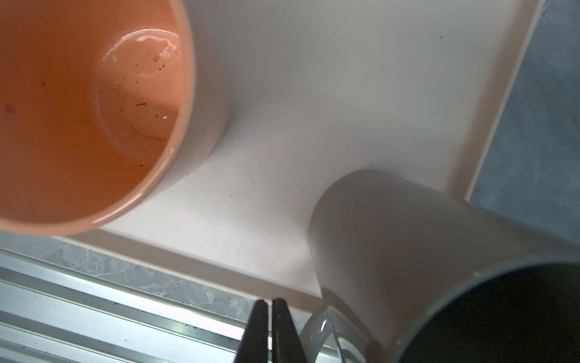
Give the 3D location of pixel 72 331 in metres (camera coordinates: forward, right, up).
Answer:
(0.187, -0.153, -0.098)

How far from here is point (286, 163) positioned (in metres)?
0.170

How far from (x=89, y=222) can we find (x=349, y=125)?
0.460 ft

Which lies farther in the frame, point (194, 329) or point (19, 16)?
point (194, 329)

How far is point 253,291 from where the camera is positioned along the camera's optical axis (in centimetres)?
17.6

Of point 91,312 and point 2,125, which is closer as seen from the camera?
point 2,125

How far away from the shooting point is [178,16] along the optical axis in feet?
0.219

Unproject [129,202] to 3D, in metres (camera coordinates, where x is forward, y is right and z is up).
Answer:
(0.075, -0.046, -0.006)

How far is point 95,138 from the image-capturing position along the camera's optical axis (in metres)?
0.143

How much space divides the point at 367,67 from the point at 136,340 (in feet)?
0.758

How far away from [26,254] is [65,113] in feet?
0.363

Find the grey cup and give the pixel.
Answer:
[414, 242]

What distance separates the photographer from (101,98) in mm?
148

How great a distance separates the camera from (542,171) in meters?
0.188

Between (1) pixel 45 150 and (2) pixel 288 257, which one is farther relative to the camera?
(2) pixel 288 257

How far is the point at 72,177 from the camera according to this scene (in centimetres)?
10.9

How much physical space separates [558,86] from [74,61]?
282mm

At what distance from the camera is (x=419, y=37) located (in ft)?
0.533
